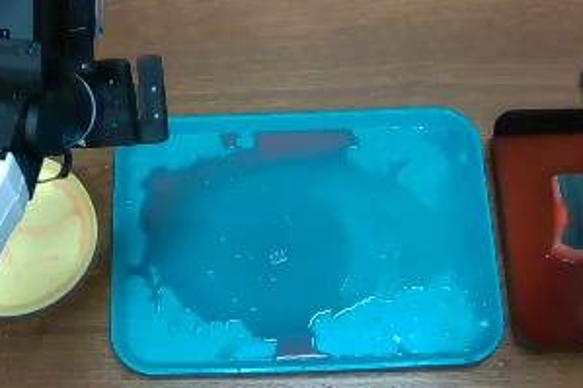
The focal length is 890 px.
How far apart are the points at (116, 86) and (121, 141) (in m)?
0.042
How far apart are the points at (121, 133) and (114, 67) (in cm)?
5.0
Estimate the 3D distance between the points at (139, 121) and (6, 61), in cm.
15.7
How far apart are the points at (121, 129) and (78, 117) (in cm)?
5.5
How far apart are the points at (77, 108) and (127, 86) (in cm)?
6.1
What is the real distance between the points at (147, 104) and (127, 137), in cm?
3.4
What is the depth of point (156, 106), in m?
0.705
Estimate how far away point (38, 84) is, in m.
0.542
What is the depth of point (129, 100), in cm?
68.7
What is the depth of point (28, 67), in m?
0.568
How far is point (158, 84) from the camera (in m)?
0.700
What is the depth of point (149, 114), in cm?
70.7
